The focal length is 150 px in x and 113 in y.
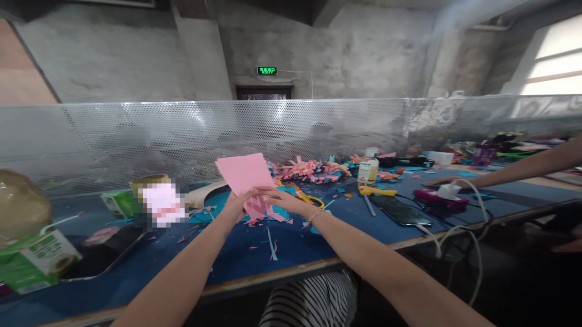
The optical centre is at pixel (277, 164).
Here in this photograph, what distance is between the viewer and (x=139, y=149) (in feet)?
3.691

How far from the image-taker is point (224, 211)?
0.316 metres

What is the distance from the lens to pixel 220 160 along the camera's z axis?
35.7 centimetres

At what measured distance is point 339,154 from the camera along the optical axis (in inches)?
36.29

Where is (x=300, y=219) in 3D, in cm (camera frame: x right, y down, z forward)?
(6.2, 19.8, 40.2)

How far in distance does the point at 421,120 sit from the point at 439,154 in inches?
11.58

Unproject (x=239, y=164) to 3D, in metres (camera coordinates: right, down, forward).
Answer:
(-0.099, -0.003, 0.381)

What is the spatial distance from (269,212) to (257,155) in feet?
0.752

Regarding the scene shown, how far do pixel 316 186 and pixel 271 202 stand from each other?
13.37 inches

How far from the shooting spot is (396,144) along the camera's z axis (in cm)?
98.9

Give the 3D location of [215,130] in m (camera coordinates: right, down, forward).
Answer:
(-0.503, -0.385, 1.209)

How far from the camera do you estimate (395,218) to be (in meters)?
0.384

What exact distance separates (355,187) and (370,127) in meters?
0.710

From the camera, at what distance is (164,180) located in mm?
408

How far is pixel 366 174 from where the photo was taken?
60.4 cm

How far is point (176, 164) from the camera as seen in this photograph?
44.01 inches
